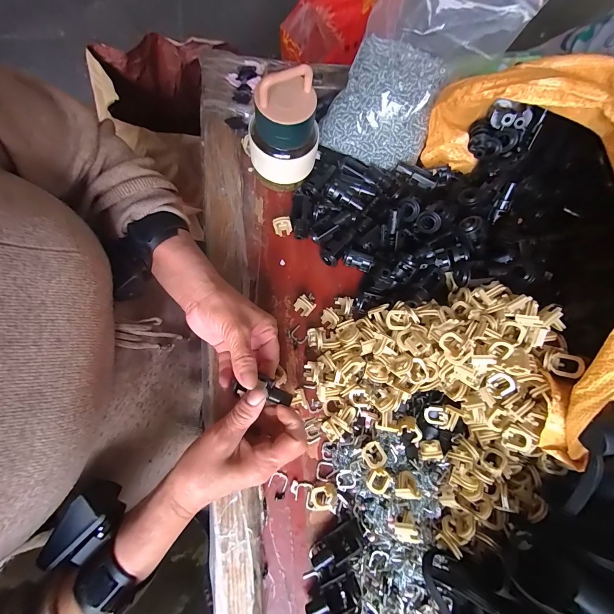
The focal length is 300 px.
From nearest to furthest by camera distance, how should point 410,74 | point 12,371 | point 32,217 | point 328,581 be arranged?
1. point 12,371
2. point 32,217
3. point 328,581
4. point 410,74

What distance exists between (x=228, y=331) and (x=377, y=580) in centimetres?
28.6

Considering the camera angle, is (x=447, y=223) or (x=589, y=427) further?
(x=447, y=223)

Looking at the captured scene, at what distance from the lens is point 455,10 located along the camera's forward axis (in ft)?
1.04

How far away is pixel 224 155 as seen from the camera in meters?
0.38

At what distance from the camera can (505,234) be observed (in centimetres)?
36.5

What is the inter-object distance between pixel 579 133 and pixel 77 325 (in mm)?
574

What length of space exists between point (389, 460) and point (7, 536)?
12.00 inches

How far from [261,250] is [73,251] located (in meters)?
0.20

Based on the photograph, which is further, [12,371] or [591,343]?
[591,343]

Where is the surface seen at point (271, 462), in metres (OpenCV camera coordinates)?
(-0.027, 0.121, 0.235)

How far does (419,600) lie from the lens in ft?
1.00

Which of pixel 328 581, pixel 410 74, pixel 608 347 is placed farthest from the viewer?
pixel 410 74

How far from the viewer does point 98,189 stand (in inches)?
10.94

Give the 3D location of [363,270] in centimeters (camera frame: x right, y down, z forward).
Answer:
(6.9, -4.5, 37.2)

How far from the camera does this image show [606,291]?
320 mm

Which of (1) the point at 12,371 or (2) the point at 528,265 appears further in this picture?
(2) the point at 528,265

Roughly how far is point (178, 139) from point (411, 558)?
0.74m

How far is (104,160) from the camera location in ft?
0.92

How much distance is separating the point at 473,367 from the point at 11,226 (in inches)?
15.22

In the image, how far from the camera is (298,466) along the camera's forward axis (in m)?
0.33

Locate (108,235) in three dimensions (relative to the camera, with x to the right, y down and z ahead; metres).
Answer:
(-0.190, -0.068, 0.290)

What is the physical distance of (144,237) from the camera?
10.78 inches
